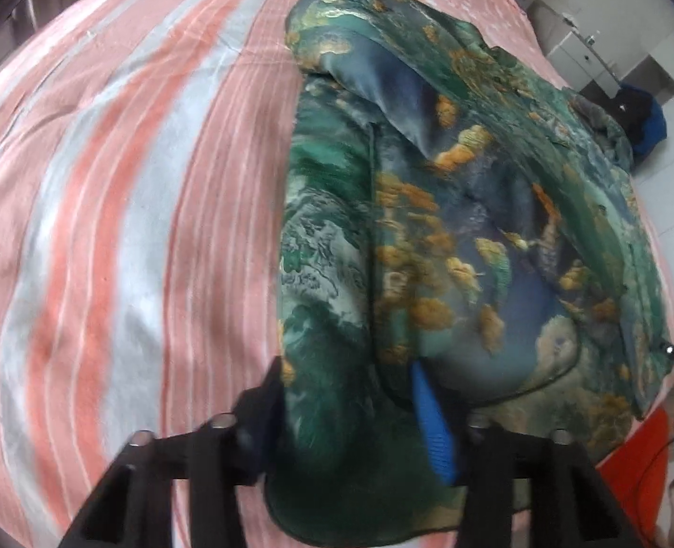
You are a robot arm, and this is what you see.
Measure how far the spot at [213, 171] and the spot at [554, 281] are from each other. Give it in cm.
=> Roughly 18.0 cm in a straight line.
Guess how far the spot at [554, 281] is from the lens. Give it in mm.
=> Approximately 126 mm.
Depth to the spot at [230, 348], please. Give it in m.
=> 0.095 m, roughly.
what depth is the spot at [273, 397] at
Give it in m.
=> The spot at [273, 397] sits about 0.081 m away.
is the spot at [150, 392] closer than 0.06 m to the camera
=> Nope
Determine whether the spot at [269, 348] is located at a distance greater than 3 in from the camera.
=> Yep
